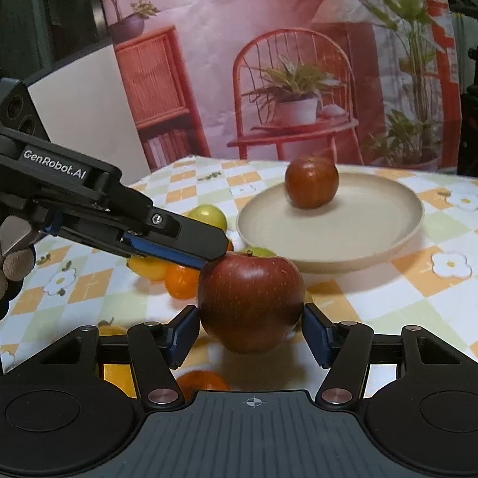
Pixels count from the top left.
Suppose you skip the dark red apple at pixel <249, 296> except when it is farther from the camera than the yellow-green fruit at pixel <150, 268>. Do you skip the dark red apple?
yes
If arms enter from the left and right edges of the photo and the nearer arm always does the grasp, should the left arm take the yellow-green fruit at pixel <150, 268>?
yes
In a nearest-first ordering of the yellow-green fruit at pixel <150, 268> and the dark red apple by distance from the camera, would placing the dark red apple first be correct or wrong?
correct
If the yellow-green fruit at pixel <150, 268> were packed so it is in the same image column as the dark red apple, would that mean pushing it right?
yes
